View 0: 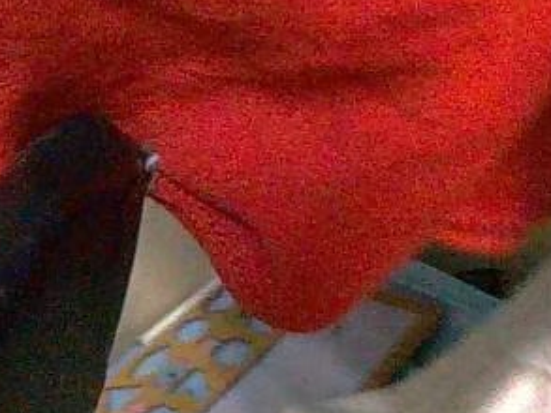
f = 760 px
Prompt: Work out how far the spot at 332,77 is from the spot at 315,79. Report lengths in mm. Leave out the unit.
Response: 2

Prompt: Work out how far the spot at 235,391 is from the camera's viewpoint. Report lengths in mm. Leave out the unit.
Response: 589

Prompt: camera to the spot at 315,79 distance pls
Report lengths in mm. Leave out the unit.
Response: 90

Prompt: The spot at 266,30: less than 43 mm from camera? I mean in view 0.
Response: Nope

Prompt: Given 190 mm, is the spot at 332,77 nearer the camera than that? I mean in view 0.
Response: Yep

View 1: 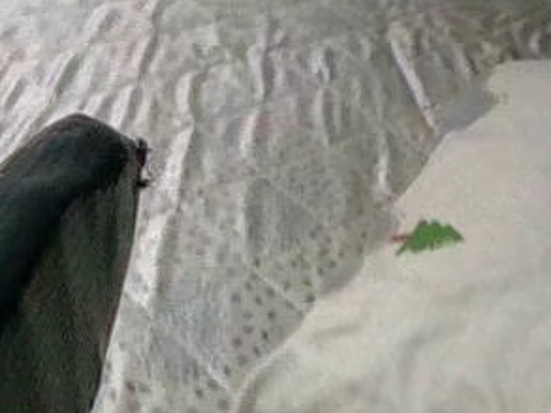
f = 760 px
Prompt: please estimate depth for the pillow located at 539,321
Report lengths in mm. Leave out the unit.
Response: 449

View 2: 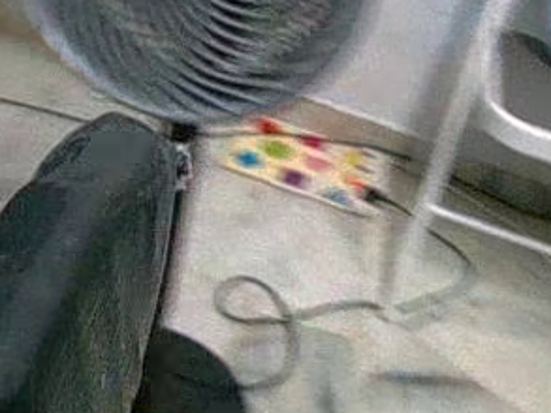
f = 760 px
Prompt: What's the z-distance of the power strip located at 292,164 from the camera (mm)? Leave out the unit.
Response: 1411

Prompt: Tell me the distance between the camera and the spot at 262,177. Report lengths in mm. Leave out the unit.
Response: 1367

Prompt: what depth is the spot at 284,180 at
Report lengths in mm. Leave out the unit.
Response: 1371

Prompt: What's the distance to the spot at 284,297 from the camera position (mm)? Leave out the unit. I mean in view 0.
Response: 116

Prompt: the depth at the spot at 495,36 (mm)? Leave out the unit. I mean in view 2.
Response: 1133

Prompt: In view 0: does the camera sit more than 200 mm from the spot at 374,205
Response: Nope

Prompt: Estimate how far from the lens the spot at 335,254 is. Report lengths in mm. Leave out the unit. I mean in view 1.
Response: 690

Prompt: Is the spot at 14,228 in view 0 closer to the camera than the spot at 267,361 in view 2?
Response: Yep

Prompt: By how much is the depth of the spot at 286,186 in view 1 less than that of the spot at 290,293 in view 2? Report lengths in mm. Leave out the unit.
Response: 426

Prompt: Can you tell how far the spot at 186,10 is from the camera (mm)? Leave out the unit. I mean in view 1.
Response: 1002

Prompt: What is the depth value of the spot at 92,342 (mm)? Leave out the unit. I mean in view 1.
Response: 90

